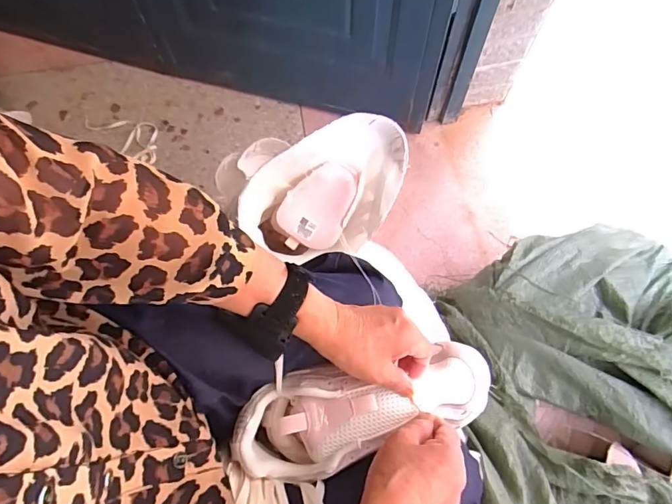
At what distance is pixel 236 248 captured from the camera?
1.066 ft

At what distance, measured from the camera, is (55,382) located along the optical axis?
24.4 centimetres

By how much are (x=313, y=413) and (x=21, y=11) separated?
1222 mm

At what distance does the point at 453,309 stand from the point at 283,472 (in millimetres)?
452

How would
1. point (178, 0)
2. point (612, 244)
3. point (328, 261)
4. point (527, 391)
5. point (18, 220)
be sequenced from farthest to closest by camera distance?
1. point (178, 0)
2. point (612, 244)
3. point (527, 391)
4. point (328, 261)
5. point (18, 220)

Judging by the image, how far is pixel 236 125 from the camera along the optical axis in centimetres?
110.6

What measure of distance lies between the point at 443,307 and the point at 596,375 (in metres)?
0.249

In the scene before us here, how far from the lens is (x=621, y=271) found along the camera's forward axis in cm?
77.5

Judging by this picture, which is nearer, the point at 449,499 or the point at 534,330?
the point at 449,499

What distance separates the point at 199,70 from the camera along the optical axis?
1.089 meters

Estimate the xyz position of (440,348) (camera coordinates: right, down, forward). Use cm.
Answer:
(11.0, 10.2, 48.1)

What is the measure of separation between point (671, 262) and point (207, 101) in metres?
1.035

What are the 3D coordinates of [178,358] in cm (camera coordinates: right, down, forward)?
(-14.5, 9.8, 42.0)

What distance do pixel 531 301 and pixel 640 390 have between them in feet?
0.615

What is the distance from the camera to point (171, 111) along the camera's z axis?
44.12 inches

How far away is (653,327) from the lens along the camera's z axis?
0.719 m

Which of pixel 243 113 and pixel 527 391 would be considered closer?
pixel 527 391

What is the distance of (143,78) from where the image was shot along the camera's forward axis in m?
1.158

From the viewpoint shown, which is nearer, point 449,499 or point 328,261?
point 449,499

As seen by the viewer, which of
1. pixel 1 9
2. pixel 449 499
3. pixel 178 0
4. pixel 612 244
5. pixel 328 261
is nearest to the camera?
pixel 449 499

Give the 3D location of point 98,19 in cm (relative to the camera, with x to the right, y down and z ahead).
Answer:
(-54.2, -53.1, 103.8)

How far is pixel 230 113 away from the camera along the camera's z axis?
1.105m

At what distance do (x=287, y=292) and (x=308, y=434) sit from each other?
0.507 feet
